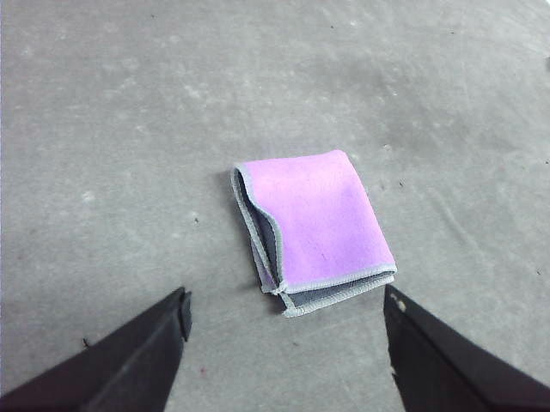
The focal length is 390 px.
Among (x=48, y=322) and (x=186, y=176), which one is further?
(x=186, y=176)

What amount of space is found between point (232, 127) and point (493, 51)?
0.499m

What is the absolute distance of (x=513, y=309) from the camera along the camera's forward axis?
1.232ft

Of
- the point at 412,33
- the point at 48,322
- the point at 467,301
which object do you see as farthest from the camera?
the point at 412,33

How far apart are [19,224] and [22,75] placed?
143 millimetres

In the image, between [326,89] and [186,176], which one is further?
[326,89]

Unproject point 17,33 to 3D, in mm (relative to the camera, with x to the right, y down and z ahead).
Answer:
(-241, -154, 349)

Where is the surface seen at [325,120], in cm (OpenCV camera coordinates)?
(4.2, -9.2, 42.2)

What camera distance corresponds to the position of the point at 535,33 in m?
0.734

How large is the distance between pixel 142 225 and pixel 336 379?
7.29 inches

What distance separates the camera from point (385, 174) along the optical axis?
0.409 meters

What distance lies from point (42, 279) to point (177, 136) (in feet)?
0.517

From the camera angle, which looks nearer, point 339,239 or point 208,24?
point 339,239

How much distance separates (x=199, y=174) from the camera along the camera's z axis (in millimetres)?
338

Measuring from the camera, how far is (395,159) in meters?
0.427

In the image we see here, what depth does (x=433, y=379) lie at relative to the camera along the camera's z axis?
0.093 metres

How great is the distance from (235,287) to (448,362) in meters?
0.226

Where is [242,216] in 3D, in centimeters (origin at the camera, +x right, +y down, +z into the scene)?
(-3.7, 1.0, 33.0)

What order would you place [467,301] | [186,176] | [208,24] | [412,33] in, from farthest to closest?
[412,33] → [208,24] → [467,301] → [186,176]

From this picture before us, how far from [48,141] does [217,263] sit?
6.44 inches

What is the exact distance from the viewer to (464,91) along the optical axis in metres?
0.544

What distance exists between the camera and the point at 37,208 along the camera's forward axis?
279 mm

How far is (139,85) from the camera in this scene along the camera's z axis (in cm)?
36.5
